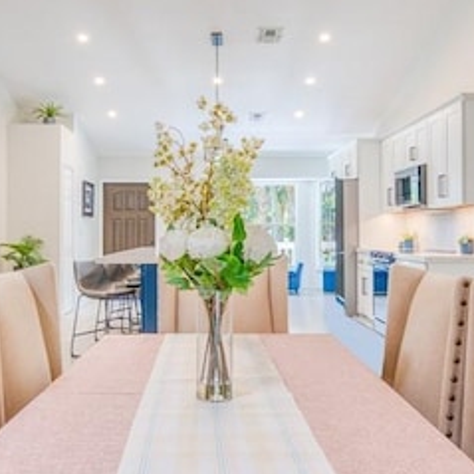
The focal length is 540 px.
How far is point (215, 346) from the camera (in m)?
1.389
